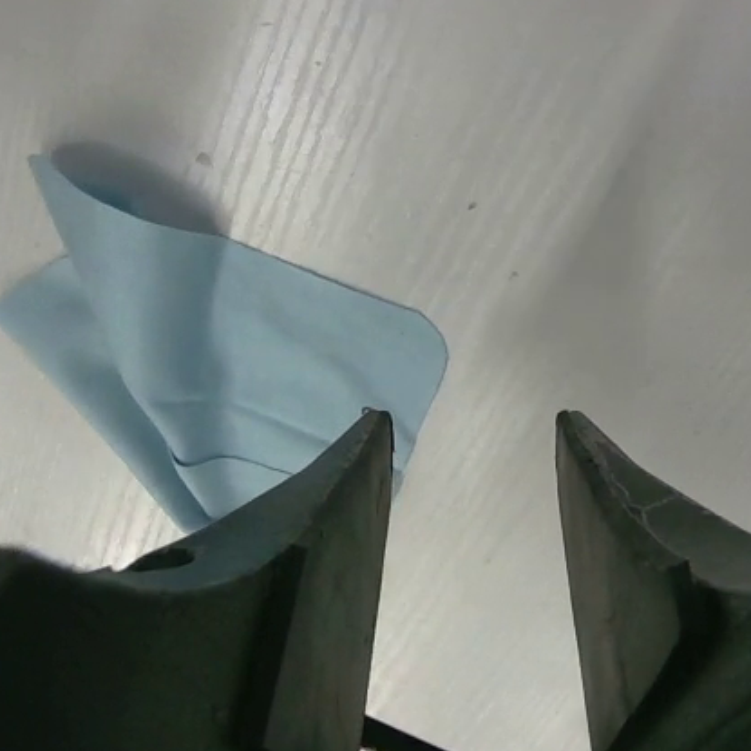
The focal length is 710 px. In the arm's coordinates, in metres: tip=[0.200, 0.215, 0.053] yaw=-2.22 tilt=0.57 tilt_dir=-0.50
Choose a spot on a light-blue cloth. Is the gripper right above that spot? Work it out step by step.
Light-blue cloth: pixel (219, 361)
Spot straight below the gripper: (491, 355)
Offset right in the image ≈ -0.076 m
Offset up in the image ≈ -0.004 m
Image right, in the arm's axes = (cos(yaw), sin(yaw)) = (cos(-2.22), sin(-2.22)) = (-0.605, -0.797)
Image up, in the arm's axes = (-sin(yaw), cos(yaw)) = (0.797, -0.605)
Move = offset right × image right + offset up × image up = -0.076 × (-0.605, -0.797) + (-0.004) × (0.797, -0.605) = (0.043, 0.063) m
New position = tip + move = (0.200, 0.215) + (0.043, 0.063) = (0.243, 0.278) m
Length of the move = √(0.043² + 0.063²) = 0.076 m
Lined up (within 0.02 m)? 0.076 ≥ 0.02, so no
